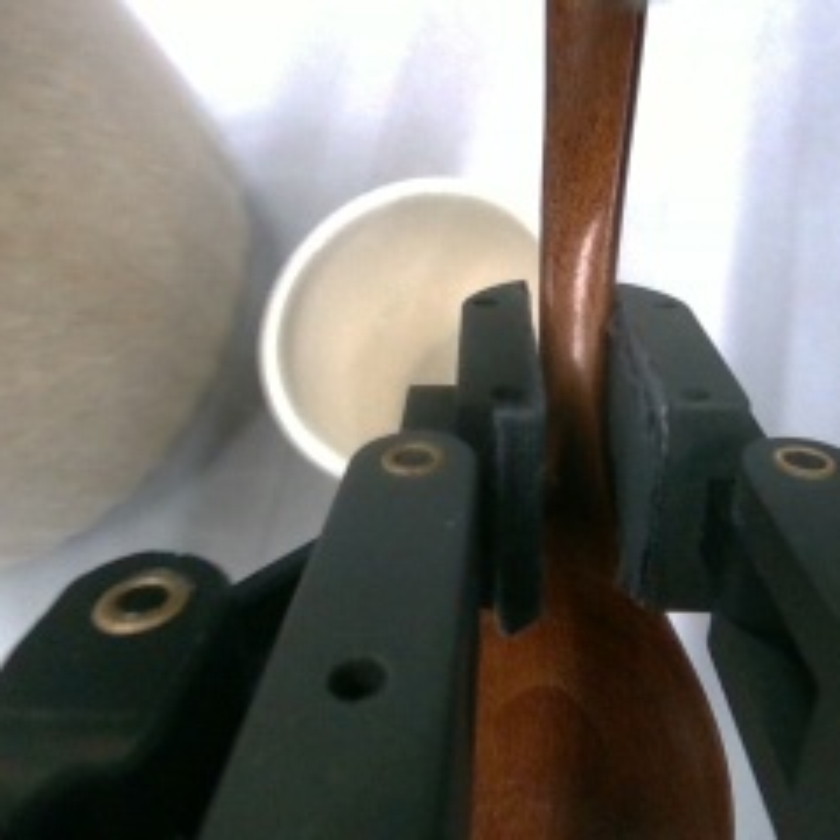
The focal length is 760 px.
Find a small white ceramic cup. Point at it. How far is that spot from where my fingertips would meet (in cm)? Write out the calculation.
Where the fingertips would meet: at (548, 387), depth ~ 10.8 cm
Small white ceramic cup: at (425, 243), depth ~ 16.2 cm
Forward = object depth - fingertip depth = 16.2 - 10.8 = 5.4 cm
Right of the fingertips ~ -2.4 cm
Down from the fingertips ~ -3.3 cm
Distance = sqrt(forward**2 + right**2 + down**2) = sqrt(5.4**2 + (-2.4)**2 + (-3.3)**2) = 6.8 cm
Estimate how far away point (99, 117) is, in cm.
15.1
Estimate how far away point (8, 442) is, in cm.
15.6
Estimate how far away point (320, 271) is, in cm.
15.4
